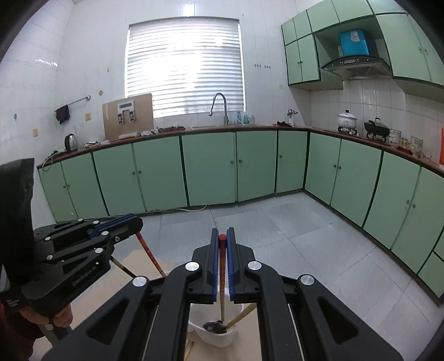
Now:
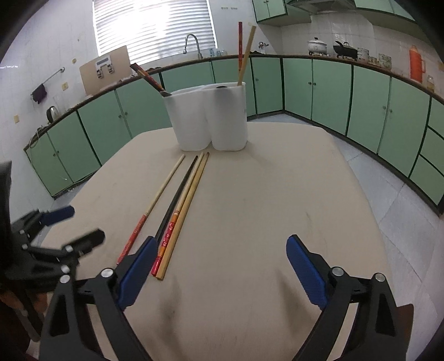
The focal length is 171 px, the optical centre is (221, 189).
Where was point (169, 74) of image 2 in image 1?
[190, 139]
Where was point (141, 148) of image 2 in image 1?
hidden
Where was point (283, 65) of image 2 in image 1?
[310, 140]
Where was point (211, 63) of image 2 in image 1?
[235, 134]
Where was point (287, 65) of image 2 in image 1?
[313, 143]
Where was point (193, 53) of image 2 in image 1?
[220, 114]
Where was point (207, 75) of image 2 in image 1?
[229, 146]
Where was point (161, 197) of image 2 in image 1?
out of view
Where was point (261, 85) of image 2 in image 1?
[284, 162]
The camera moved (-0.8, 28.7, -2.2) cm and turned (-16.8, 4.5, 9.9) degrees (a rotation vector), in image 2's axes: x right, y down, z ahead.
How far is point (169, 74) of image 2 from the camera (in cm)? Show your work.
Same point in image 1: (190, 139)
Lens distortion: too large to triangulate
Depth by eye ≈ 122.3 cm
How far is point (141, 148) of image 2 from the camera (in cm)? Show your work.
Same point in image 1: hidden, so can't triangulate
Depth by eye ≈ 40.7 cm
